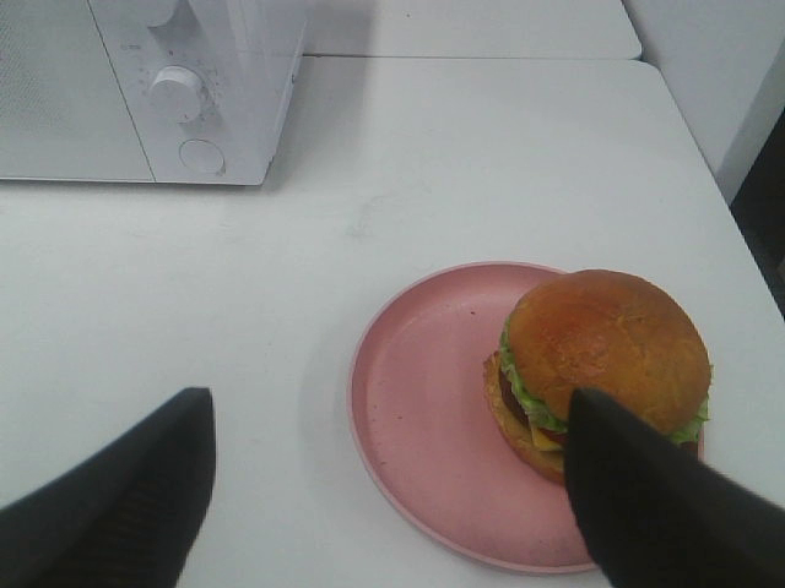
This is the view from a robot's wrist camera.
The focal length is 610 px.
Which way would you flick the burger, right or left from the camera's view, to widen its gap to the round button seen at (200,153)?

right

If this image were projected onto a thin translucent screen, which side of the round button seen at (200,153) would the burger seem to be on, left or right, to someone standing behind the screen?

left

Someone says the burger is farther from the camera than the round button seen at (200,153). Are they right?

no

